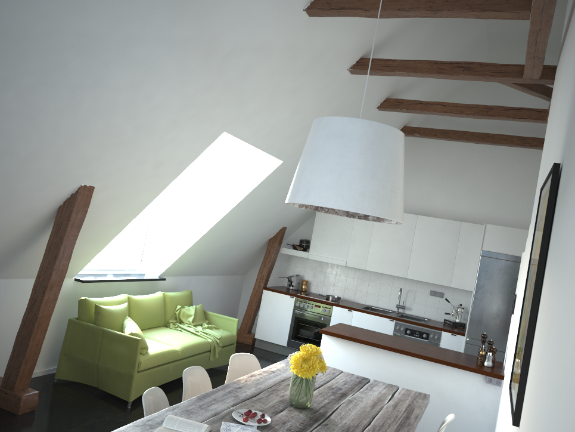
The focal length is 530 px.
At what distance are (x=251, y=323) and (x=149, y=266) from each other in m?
2.15

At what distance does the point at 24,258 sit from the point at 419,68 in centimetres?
395

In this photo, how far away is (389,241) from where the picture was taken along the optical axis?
7.61 m

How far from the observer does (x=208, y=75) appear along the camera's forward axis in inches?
158

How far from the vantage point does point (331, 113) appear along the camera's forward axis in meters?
5.88

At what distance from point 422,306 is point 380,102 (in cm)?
312

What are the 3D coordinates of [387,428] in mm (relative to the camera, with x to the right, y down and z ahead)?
(573, 1217, 3033)

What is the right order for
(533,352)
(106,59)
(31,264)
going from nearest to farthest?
(533,352) < (106,59) < (31,264)

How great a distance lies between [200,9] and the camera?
3.42m

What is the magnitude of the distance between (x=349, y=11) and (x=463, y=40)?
314 centimetres

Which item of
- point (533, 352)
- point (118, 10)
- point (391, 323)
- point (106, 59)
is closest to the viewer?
point (533, 352)

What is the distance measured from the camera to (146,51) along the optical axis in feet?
11.2

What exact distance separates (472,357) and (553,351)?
377 centimetres

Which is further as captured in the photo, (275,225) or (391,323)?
(275,225)

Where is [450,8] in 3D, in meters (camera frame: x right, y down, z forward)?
(1.12, -1.44, 3.66)

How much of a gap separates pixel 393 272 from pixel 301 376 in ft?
15.6

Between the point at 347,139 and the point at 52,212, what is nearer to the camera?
the point at 347,139

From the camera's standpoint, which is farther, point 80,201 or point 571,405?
point 80,201

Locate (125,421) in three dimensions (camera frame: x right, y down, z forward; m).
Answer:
(-1.35, 1.71, 4.39)

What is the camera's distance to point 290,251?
8.17 metres

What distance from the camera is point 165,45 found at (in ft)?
11.5

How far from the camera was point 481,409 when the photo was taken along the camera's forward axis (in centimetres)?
461

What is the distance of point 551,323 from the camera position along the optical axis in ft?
5.85
